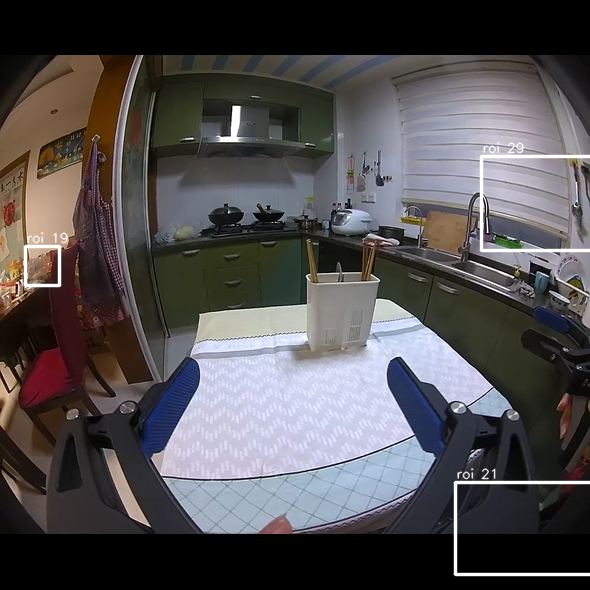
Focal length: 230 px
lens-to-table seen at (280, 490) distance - 0.7 feet
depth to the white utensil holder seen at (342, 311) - 1.5 feet
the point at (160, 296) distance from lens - 5.4 feet
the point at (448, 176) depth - 3.9 feet
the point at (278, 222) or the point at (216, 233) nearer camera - the point at (216, 233)
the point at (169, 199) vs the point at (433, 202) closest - the point at (433, 202)
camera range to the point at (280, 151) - 6.2 feet
